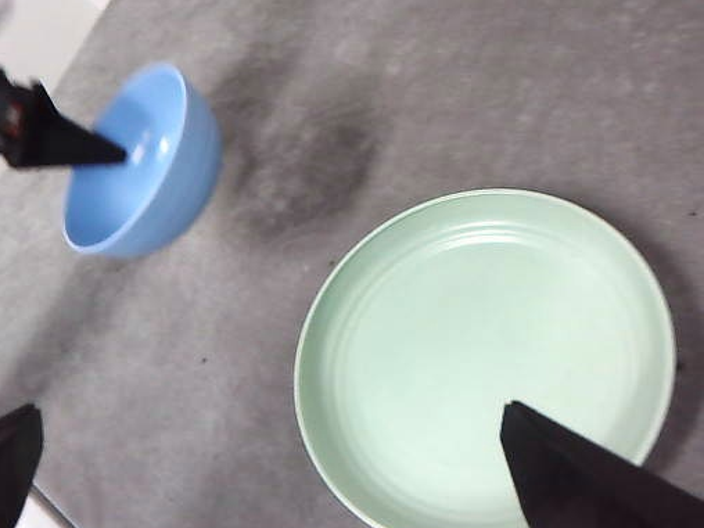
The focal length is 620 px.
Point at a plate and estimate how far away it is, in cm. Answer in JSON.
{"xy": [485, 365], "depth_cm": 34.1}
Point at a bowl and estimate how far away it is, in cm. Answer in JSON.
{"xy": [143, 165], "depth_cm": 45.8}
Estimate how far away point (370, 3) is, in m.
0.530
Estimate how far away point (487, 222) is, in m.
0.368
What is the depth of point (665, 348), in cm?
27.8
